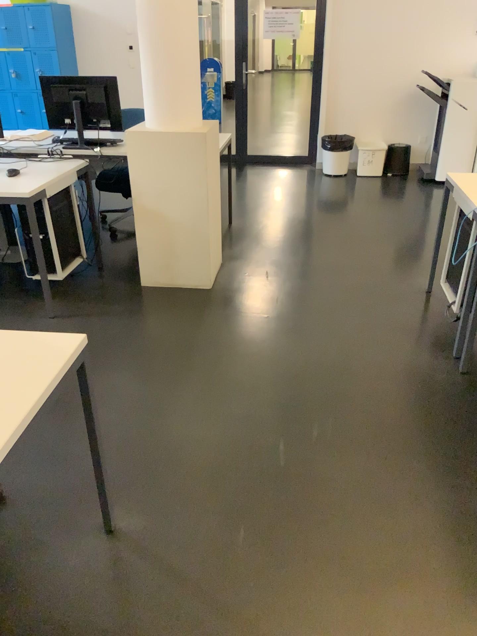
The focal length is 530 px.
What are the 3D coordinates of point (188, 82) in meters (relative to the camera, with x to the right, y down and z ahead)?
(-0.27, -1.28, 2.96)

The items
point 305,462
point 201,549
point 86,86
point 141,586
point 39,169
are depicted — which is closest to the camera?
point 141,586

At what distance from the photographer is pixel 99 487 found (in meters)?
1.68

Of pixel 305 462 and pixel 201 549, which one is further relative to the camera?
pixel 305 462

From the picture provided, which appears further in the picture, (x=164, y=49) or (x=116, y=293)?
(x=116, y=293)

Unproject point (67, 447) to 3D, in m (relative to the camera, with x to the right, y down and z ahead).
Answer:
(-0.67, 0.54, 2.10)

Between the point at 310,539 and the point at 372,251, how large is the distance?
2698 mm

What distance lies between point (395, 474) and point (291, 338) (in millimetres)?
1048

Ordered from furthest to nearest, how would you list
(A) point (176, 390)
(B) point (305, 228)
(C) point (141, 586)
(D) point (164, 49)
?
(B) point (305, 228), (D) point (164, 49), (A) point (176, 390), (C) point (141, 586)

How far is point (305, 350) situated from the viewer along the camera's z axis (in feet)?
8.97

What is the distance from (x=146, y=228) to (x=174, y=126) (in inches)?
24.6

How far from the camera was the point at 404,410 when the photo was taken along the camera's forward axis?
2283mm

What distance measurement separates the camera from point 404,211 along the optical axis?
4969mm

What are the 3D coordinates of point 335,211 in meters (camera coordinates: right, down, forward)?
(0.92, -0.93, 4.96)

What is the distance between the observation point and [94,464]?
5.23 feet

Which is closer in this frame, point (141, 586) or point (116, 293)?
point (141, 586)

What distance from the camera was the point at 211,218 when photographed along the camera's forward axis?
131 inches

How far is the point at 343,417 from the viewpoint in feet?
7.38

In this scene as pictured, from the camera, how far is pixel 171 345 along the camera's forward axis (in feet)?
9.15

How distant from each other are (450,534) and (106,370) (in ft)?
5.37

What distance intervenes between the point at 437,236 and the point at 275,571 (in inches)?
88.9

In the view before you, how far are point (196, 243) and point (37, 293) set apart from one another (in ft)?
3.51

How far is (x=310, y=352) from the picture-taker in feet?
8.89
